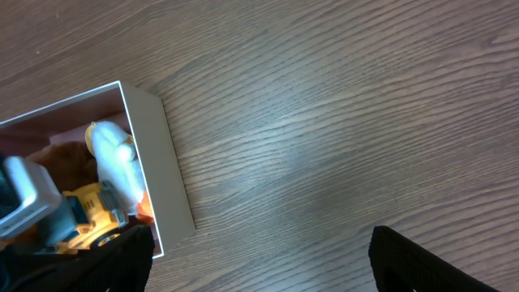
- quick check: the brown plush seen at (67, 159) left or right of the tool tip
- Left
- quick check: the box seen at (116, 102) left or right of the tool tip
- Left
- Could you estimate how far the brown plush seen at (67, 159) is from the camera?
- 320 mm
- What forward advance puts the fingertips level with the box?
- 254 mm
